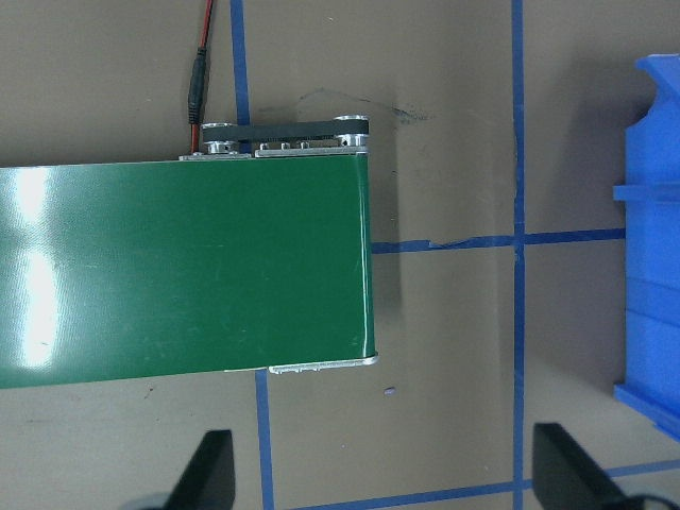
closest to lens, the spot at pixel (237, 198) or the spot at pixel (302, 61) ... spot at pixel (237, 198)
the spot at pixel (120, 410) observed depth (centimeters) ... 41.7
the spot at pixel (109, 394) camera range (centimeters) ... 41.4
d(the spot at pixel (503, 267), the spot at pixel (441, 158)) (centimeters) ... 11.4
